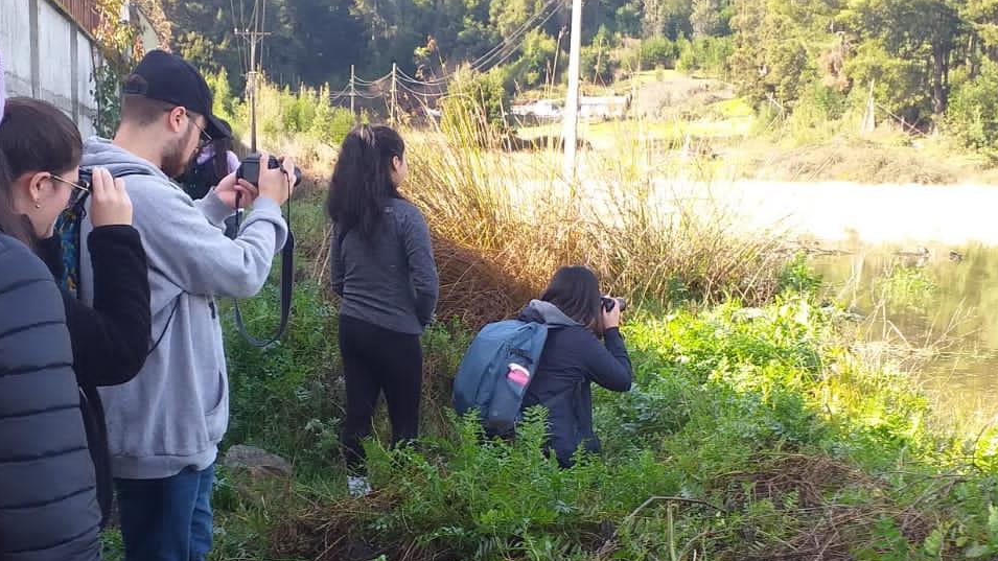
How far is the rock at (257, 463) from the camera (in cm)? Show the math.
Edges: (224, 454), (292, 473)
Actual size: about 34.2 cm
Apparent size = sqrt((292 - 224)^2 + (473 - 454)^2) = 71 px
Focal length: about 1100 px
Depth = focal length * actual size / apparent size = 1100 * 34.2 / 71 = 529.9 cm
